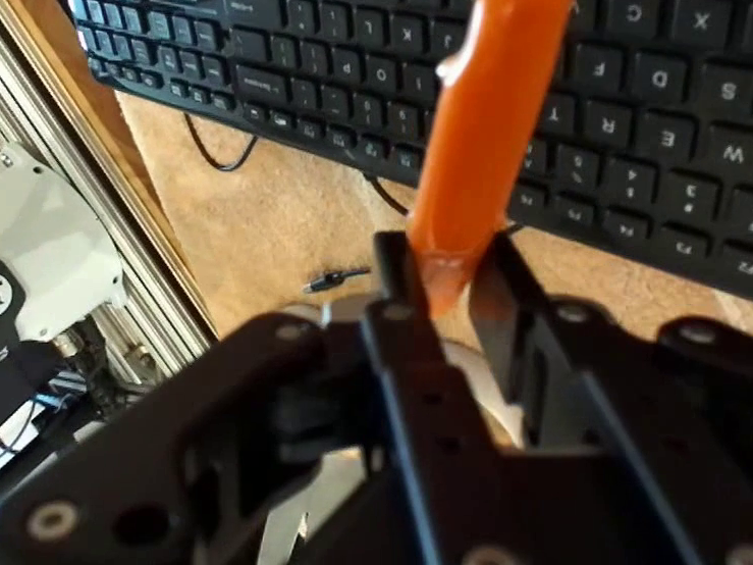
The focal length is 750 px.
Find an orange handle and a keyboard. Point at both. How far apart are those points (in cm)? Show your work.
Orange handle: at (496, 73), depth: about 12.7 cm
Keyboard: at (741, 150), depth: about 21.5 cm
Offset across the image: about 9.3 cm
Depth offset = 21.5 - 12.7 = 8.8 cm
Total distance = sqrt(offset across the image^2 + depth offset^2) = sqrt(9.3^2 + 8.8^2) = 12.8 cm
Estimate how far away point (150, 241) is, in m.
0.68
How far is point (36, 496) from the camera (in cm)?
8.5
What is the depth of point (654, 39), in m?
0.22
